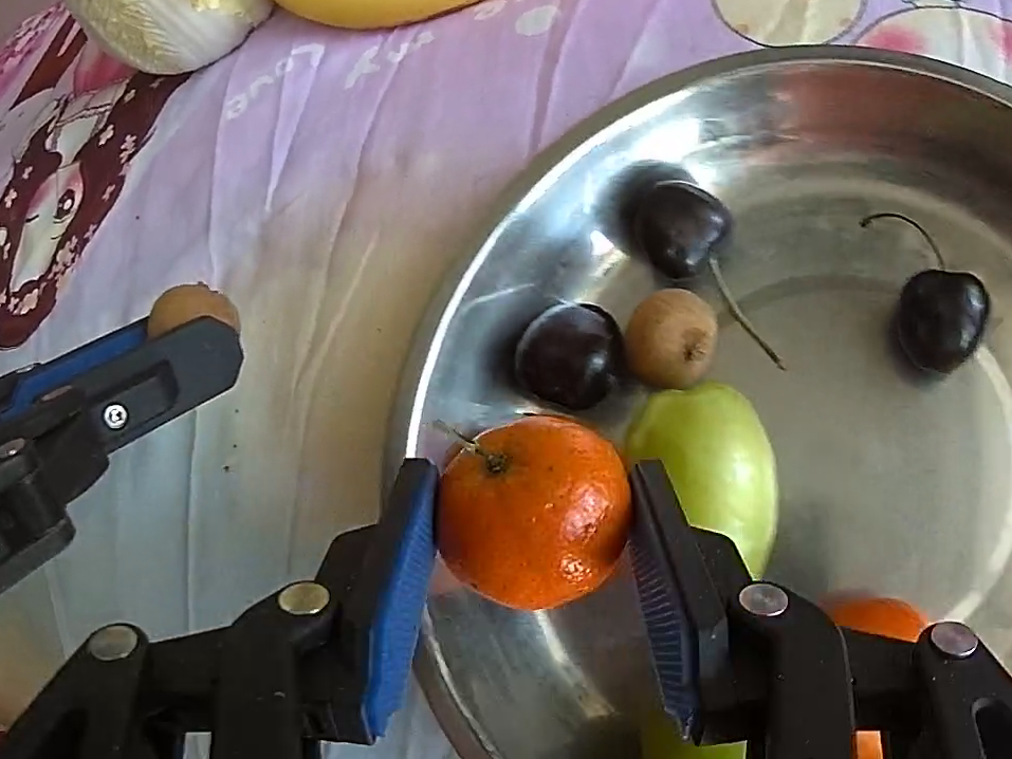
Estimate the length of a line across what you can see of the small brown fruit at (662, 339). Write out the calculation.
True size ≈ 2.5 cm
Endpoints: (624, 339), (717, 339)
Size in the image = 717 − 624 = 93 px
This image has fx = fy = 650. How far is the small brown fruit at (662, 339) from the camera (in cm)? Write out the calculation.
Distance = focal length × true size ÷ size in the image = 650 × 2.5 ÷ 93 = 17.5 cm
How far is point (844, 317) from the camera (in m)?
0.170
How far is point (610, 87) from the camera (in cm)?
21.6
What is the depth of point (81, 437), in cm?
10.1
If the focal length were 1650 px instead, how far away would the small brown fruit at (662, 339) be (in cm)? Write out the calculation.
Distance = focal length × true size ÷ size in the image = 1650 × 2.5 ÷ 93 = 44.4 cm
